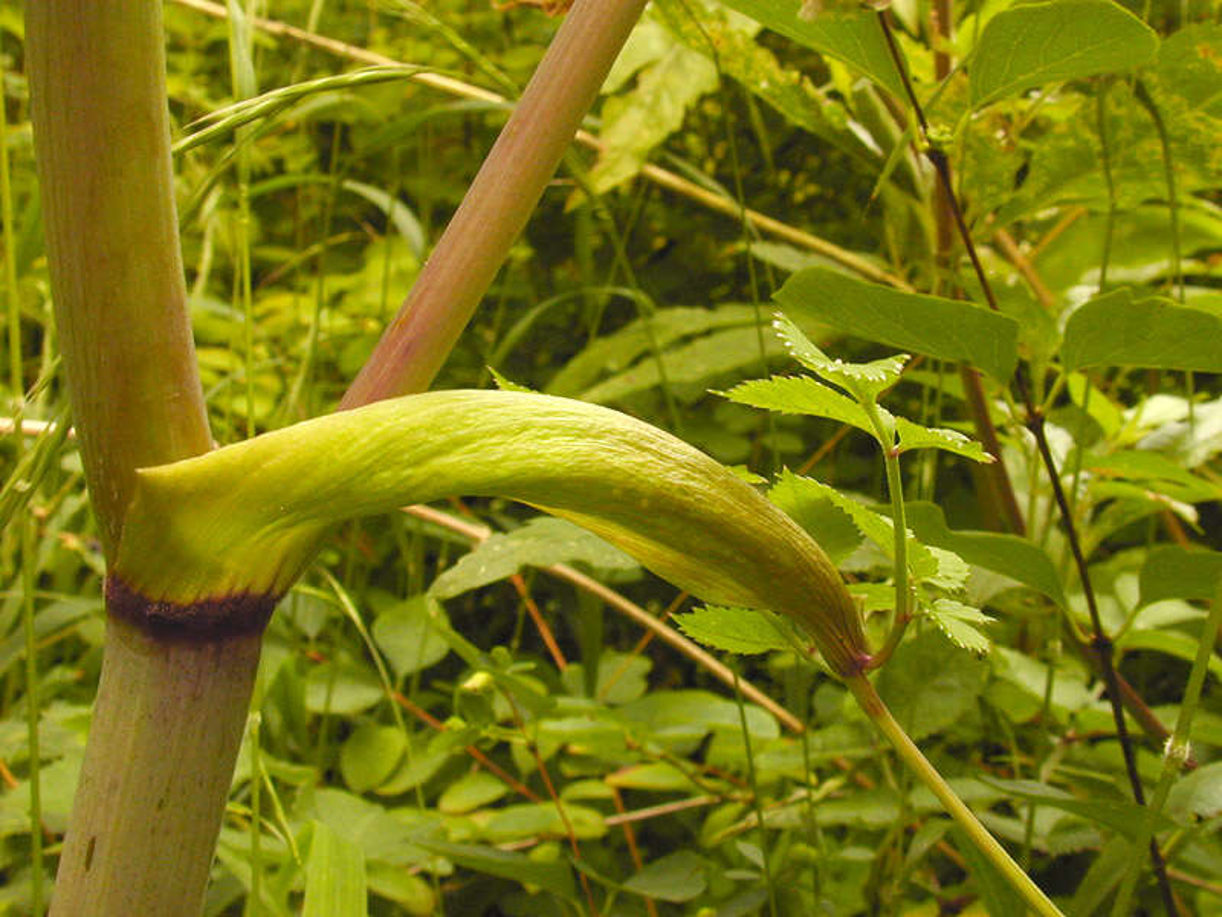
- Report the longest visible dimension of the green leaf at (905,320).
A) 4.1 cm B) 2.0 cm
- A) 4.1 cm
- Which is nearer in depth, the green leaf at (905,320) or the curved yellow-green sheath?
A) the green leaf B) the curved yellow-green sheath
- B) the curved yellow-green sheath
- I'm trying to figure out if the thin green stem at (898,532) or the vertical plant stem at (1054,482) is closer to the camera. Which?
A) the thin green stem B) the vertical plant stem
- A) the thin green stem
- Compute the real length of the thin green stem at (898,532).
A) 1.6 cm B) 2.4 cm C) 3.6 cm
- C) 3.6 cm
